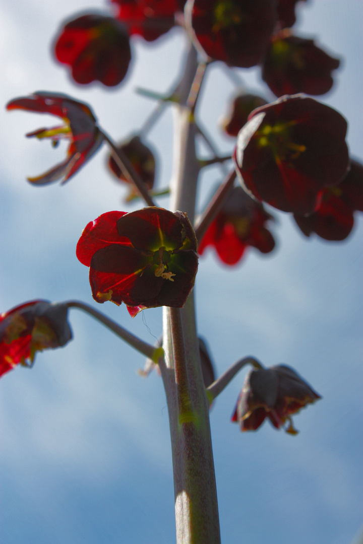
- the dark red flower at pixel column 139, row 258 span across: 28 millimeters.
